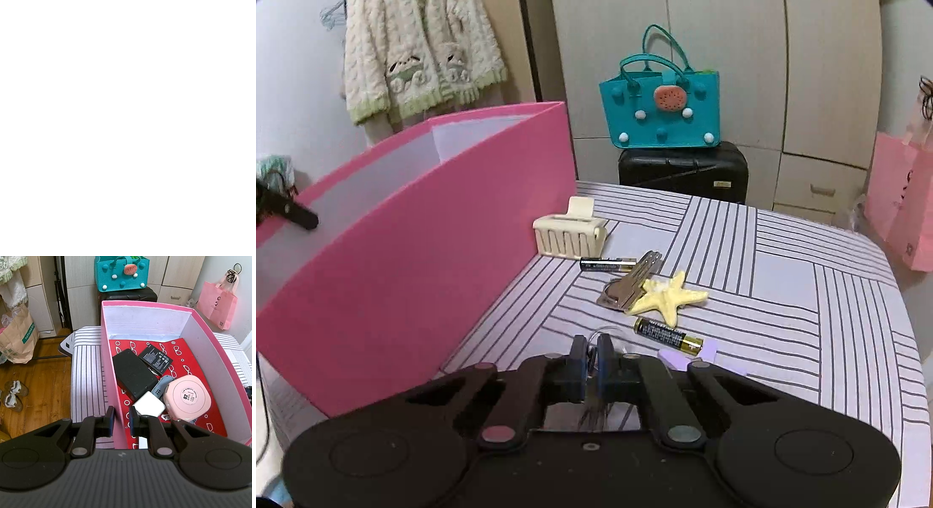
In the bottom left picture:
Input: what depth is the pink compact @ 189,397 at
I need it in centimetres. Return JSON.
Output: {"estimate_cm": 22}
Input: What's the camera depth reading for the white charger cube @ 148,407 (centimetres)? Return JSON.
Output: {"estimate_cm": 23}
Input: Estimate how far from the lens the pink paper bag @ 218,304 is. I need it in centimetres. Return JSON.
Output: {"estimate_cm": 75}
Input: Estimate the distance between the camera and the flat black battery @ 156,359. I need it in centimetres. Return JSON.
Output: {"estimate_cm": 30}
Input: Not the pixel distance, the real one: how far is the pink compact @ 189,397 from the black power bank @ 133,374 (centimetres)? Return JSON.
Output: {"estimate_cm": 11}
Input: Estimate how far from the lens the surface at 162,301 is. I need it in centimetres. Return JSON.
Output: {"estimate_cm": 108}
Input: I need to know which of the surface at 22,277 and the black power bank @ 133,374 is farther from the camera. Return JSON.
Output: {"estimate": "surface at 22,277"}
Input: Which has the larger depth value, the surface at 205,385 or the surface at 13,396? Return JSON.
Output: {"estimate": "surface at 13,396"}
